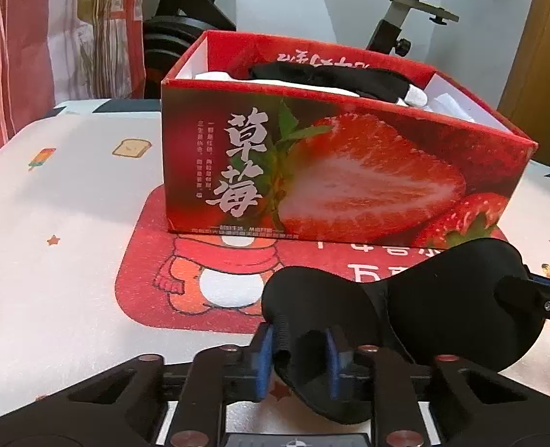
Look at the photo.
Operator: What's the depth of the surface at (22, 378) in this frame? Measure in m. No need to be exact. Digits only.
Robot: 0.18
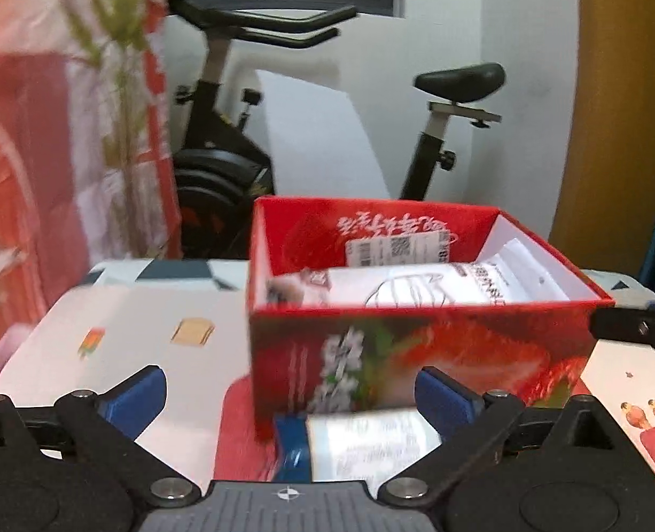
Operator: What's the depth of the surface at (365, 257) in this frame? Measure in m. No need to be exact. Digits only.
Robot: 0.49
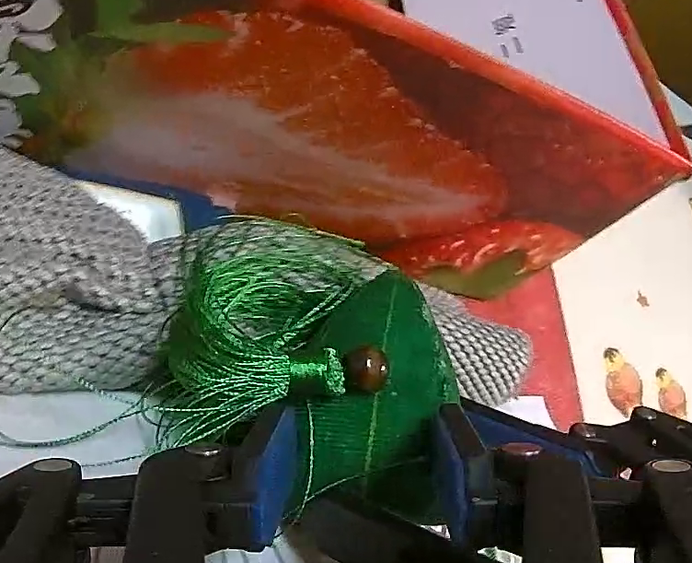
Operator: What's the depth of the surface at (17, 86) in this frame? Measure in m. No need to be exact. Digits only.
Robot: 0.18
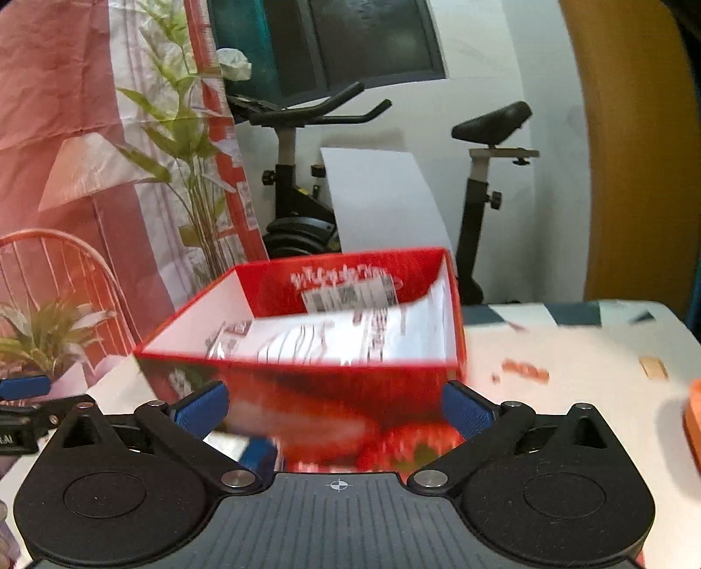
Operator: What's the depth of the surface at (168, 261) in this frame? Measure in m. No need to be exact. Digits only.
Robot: 0.67
